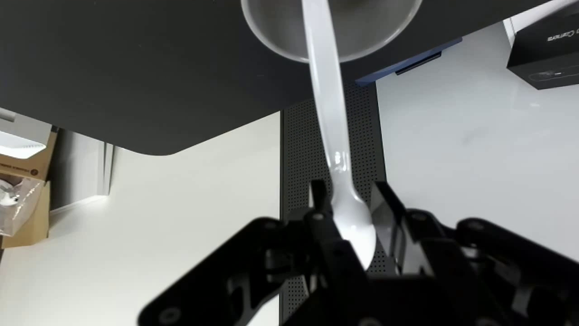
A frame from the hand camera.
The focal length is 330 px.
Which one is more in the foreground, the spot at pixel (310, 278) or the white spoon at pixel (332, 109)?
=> The spot at pixel (310, 278).
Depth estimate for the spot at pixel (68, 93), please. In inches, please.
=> 17.9 inches.
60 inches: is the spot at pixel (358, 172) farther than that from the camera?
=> No.
